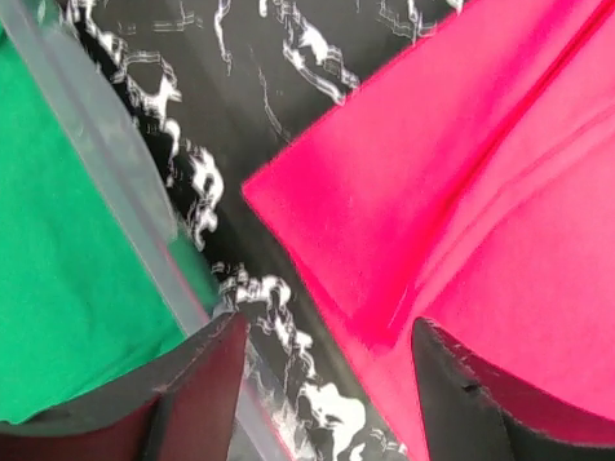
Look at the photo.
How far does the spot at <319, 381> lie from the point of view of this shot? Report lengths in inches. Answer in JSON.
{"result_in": 10.9}
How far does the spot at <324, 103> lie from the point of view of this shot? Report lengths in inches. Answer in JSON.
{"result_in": 10.4}
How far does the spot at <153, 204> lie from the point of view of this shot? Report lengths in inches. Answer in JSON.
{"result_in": 7.6}
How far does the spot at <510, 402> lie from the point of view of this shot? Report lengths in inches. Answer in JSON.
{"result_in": 3.2}
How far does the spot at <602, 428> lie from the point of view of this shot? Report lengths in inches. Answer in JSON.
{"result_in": 2.7}
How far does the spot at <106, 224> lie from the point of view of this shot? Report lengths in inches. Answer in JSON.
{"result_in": 10.6}
